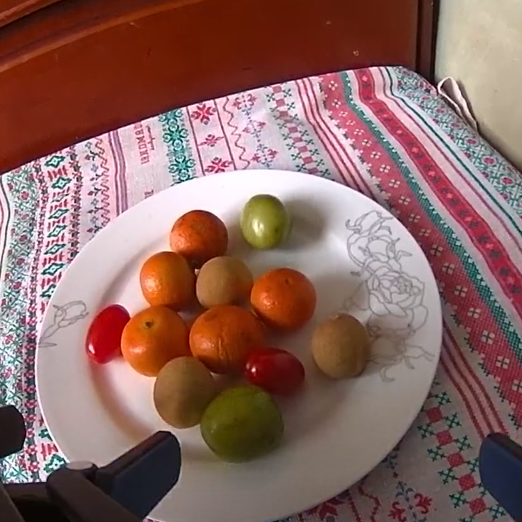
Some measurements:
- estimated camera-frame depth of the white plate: 24cm
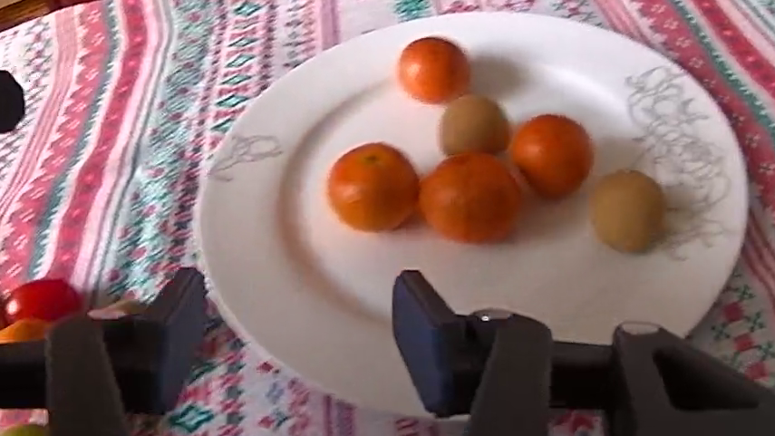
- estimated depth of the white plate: 22cm
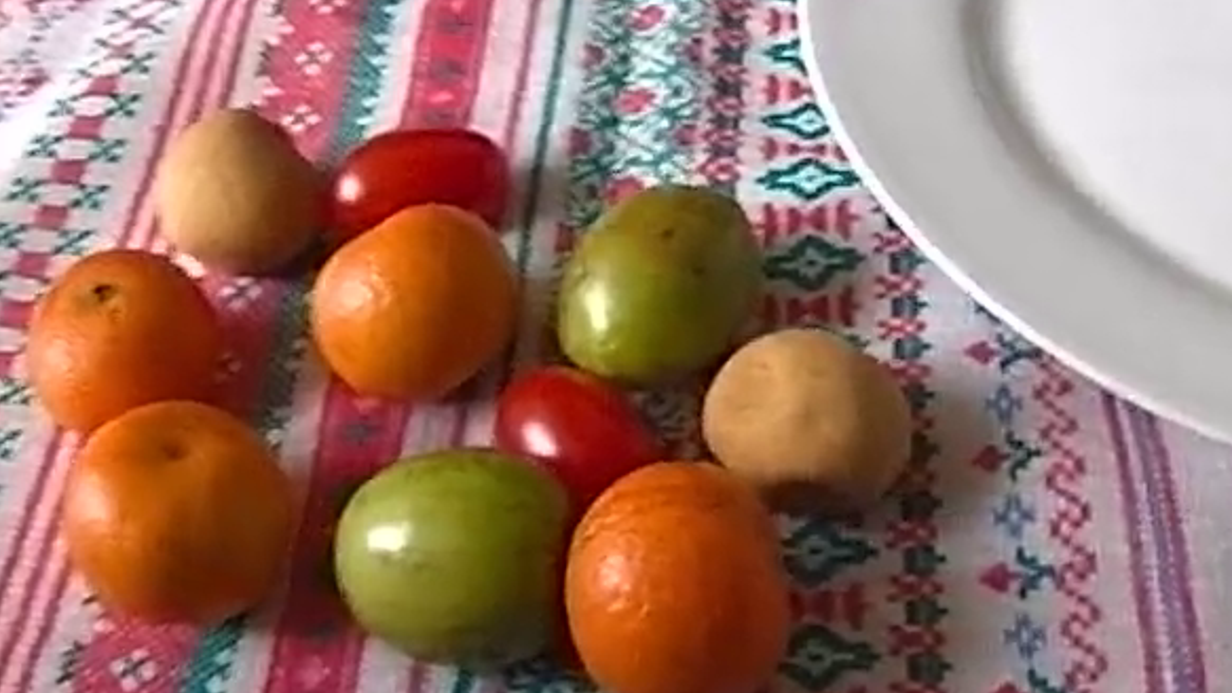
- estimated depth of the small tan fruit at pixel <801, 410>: 21cm
